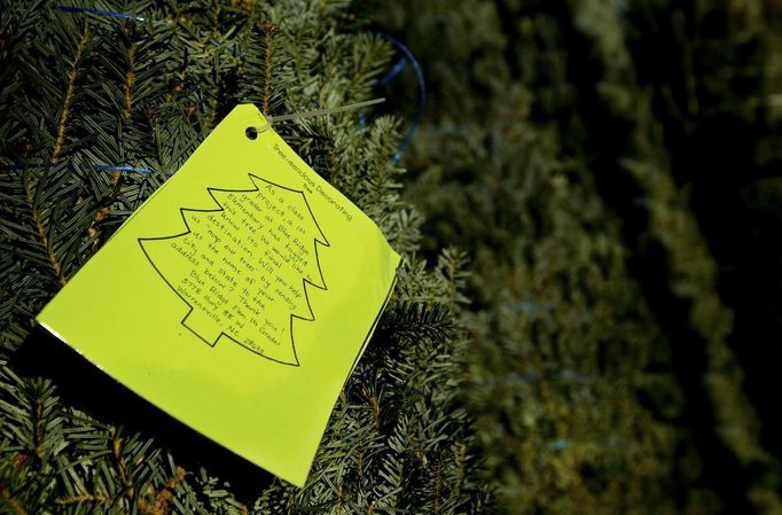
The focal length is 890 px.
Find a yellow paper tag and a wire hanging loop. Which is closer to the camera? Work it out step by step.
Yellow paper tag: at (234, 298), depth ≈ 32.4 cm
Wire hanging loop: at (307, 115), depth ≈ 36.5 cm
Depths: 32.4 < 36.5
Answer: yellow paper tag
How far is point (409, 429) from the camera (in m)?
0.378
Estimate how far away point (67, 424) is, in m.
0.307
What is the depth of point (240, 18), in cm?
39.1
